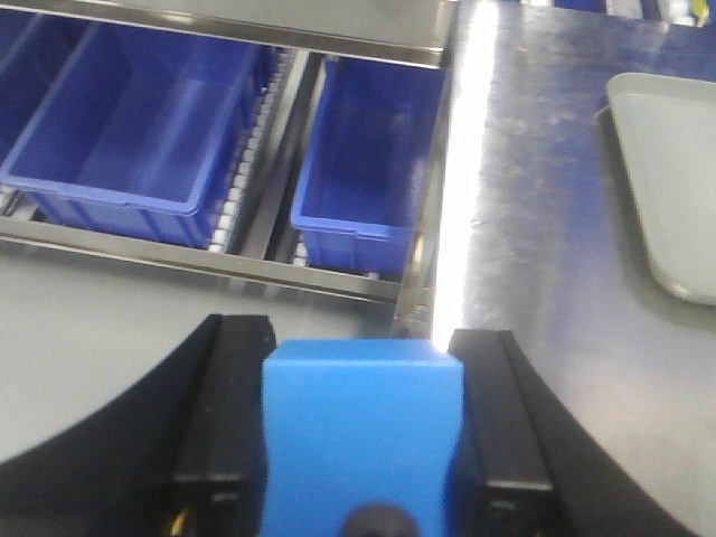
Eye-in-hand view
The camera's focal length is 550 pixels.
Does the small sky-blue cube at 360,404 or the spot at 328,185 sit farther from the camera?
spot at 328,185
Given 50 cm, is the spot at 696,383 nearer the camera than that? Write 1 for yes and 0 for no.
1
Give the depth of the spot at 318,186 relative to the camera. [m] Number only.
0.971
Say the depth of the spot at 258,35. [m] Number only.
0.636
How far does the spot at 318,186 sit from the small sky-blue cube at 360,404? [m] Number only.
0.891
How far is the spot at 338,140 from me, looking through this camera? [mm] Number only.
1115
